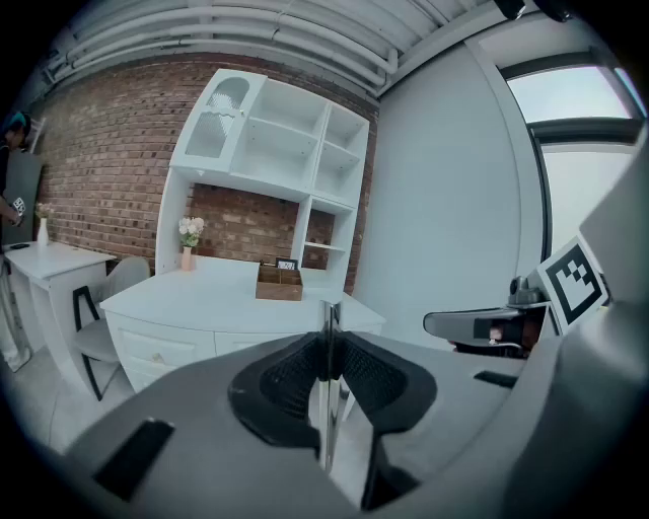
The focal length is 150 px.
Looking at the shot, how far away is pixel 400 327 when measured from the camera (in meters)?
0.882

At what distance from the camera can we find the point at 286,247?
1050 millimetres

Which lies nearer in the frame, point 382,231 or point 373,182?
point 382,231

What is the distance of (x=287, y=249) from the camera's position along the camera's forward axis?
41.51 inches

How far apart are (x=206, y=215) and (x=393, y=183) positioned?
1326mm

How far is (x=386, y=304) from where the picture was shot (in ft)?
3.301

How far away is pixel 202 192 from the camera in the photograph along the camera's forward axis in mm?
767

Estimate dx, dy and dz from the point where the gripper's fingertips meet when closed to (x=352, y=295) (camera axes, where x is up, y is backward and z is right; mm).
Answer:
(-278, -1234, 230)

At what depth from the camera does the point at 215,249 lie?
860 millimetres

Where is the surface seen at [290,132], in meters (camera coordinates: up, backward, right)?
(0.681, -0.674, -0.190)

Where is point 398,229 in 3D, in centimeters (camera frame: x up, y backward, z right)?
(20.3, -99.5, 49.9)

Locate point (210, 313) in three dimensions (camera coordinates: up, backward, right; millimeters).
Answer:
(-172, -397, -360)

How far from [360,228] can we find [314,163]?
2.303 feet

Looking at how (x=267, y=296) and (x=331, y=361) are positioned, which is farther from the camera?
(x=267, y=296)

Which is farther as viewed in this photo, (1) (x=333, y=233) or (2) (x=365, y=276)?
(2) (x=365, y=276)

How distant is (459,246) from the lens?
2.077ft

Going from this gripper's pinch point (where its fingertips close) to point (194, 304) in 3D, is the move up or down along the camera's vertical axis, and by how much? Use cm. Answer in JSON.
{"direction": "down", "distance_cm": 10.1}

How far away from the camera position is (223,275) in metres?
0.757

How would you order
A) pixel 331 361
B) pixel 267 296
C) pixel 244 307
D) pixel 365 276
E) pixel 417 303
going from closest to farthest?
1. pixel 331 361
2. pixel 244 307
3. pixel 267 296
4. pixel 417 303
5. pixel 365 276

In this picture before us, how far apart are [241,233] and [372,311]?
897 millimetres

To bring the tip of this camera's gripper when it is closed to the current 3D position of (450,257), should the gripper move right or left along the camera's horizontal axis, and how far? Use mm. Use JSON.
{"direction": "right", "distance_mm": 645}

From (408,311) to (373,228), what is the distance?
2.246ft

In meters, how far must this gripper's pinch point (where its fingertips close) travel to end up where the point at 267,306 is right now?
0.503

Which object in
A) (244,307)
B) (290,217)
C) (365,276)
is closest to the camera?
(244,307)

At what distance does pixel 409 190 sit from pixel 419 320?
2.790 ft

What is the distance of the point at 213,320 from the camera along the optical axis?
368 millimetres

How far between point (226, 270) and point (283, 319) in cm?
60.7
